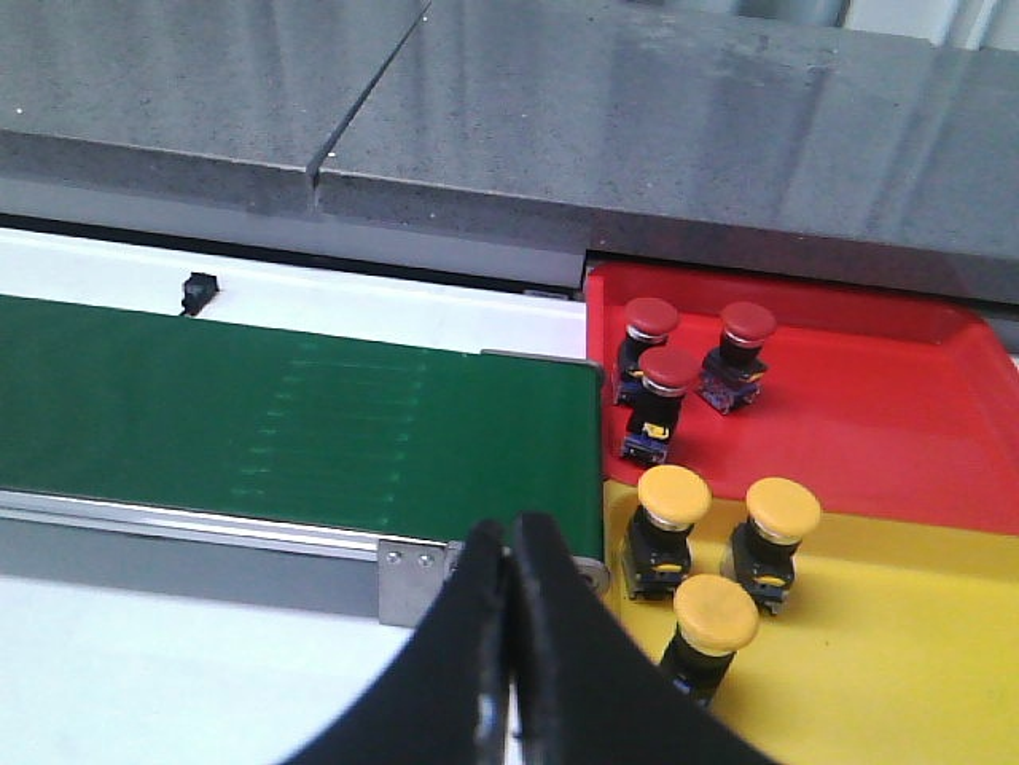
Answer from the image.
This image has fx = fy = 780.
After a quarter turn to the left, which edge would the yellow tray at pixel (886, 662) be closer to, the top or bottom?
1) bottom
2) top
2
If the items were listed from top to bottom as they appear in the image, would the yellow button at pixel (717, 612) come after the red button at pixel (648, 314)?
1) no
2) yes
2
